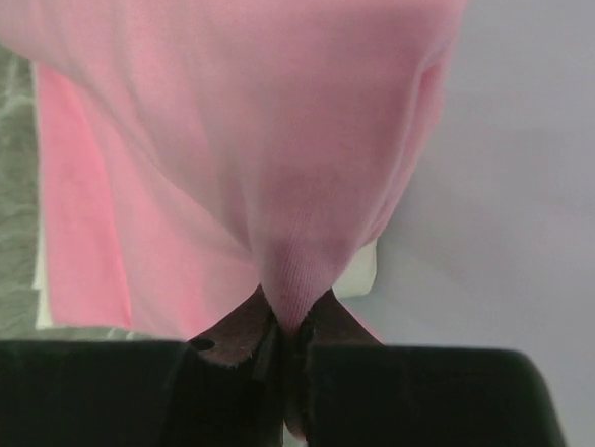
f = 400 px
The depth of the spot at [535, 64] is 25.0cm.
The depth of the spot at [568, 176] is 23.6cm.
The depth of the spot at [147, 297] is 23.8cm.
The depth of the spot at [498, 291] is 27.9cm.
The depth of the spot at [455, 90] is 30.5cm.
